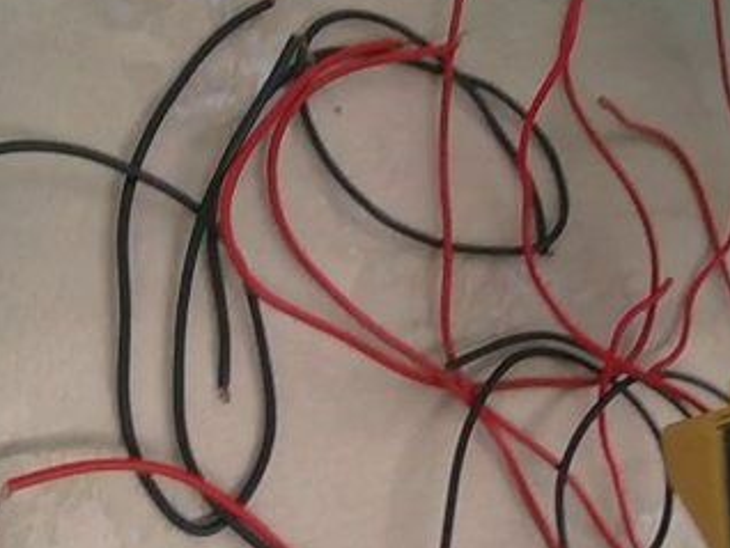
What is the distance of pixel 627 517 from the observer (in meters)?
0.320

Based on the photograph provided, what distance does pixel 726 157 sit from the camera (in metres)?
0.394

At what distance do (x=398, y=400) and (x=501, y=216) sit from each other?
0.081 m

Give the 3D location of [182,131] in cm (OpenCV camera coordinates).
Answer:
(-5.4, -4.2, 26.9)

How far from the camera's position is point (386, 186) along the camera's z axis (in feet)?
0.990

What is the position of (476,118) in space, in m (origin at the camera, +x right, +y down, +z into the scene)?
(0.040, -0.056, 0.327)

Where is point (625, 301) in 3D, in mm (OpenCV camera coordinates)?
(101, 11, 346)

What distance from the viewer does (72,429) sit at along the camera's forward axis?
23.6 centimetres

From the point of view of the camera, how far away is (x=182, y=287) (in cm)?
25.6

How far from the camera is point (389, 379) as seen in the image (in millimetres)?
287

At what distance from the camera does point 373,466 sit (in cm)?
27.8

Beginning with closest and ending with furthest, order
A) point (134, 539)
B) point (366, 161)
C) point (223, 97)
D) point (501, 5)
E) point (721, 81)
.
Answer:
point (134, 539), point (223, 97), point (366, 161), point (501, 5), point (721, 81)

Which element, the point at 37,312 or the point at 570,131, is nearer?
the point at 37,312

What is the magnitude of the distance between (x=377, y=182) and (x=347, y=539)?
0.116m

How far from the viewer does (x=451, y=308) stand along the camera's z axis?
0.999 feet

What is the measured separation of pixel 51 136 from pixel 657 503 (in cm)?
24.8

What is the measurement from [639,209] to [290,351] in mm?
164

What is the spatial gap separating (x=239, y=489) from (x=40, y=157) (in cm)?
10.8

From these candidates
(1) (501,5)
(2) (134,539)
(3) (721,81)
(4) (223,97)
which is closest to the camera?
(2) (134,539)

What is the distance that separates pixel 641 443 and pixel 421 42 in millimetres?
169

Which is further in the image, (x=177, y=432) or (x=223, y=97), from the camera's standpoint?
(x=223, y=97)

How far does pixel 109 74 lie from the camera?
0.262 m

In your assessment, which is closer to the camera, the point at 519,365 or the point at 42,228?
the point at 42,228
